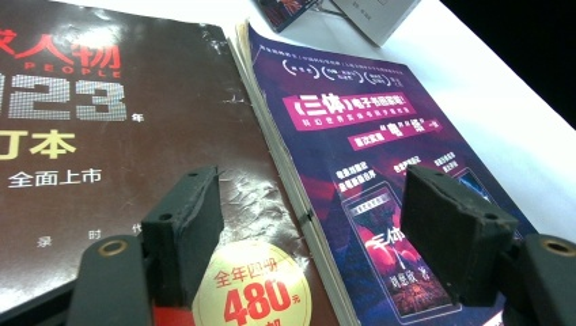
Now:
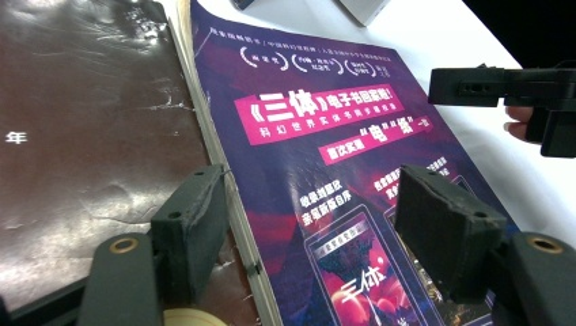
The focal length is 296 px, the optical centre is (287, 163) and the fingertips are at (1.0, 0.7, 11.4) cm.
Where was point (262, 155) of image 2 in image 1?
[306, 139]
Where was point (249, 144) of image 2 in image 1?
[295, 130]
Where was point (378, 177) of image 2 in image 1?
[397, 162]
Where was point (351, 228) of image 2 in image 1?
[377, 198]
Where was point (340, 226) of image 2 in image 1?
[368, 195]
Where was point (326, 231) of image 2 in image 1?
[358, 197]
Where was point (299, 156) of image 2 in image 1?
[333, 141]
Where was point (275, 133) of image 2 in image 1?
[313, 124]
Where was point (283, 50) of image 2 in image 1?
[314, 63]
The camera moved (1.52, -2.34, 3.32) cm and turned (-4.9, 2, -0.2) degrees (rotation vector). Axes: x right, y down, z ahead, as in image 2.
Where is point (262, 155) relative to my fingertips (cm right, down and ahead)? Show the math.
Match in image 1: (306, 139)
Lens distortion: small
Corrected for the turn = (306, 139) rotated by (4.9, -2, 0.2) degrees = (296, 113)
Parallax in y = 113 - 155 = -42 px
Pixels from centre = 113 - 163 = -50 px
Depth = (focal length * move down - pixels from centre * move ahead) / parallax = (296 * (-2.34) - (-50) * 3.32) / (-42) = (-692.64 - (-166)) / (-42) = -526.64 / (-42) = 12.5 cm
Right of the camera = (x - centre x) * depth / focal length = (262 - 287) * 12.5 / 296 = -1.1 cm
Down from the camera = (y - centre y) * depth / focal length = (155 - 163) * 12.5 / 296 = -0.3 cm
From the fingertips = (right, down, depth) - fingertips = (-1.1, -0.3, 12.5) - (1.0, 0.7, 11.4) = (-2.1, -1.0, 1.1) cm
Between the fingers? maybe
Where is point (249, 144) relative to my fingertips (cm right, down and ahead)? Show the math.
Match in image 1: (295, 130)
Lens distortion: small
Corrected for the turn = (295, 130) rotated by (4.9, -2, 0.2) degrees = (285, 104)
Parallax in y = 104 - 144 = -40 px
Pixels from centre = 104 - 163 = -59 px
Depth = (focal length * move down - pixels from centre * move ahead) / parallax = (296 * (-2.34) - (-59) * 3.32) / (-40) = (-692.64 - (-195.88)) / (-40) = -496.76 / (-40) = 12.4 cm
Right of the camera = (x - centre x) * depth / focal length = (249 - 287) * 12.4 / 296 = -1.6 cm
Down from the camera = (y - centre y) * depth / focal length = (144 - 163) * 12.4 / 296 = -0.8 cm
From the fingertips = (right, down, depth) - fingertips = (-1.6, -0.8, 12.4) - (1.0, 0.7, 11.4) = (-2.6, -1.5, 1.0) cm
Between the fingers? maybe
